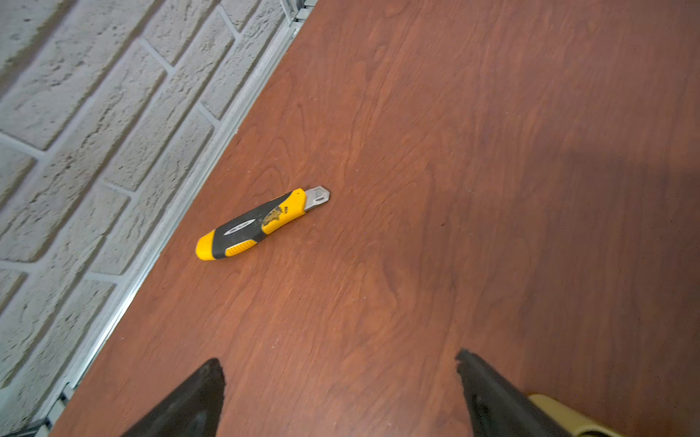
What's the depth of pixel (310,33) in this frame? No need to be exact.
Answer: roughly 38 centimetres
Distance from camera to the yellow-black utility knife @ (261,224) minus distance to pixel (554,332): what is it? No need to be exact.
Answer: roughly 8 centimetres
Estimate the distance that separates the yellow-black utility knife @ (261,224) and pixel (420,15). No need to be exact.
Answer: roughly 34 centimetres
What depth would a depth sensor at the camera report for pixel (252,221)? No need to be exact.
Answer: roughly 27 centimetres
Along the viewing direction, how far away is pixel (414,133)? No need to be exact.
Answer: roughly 28 centimetres
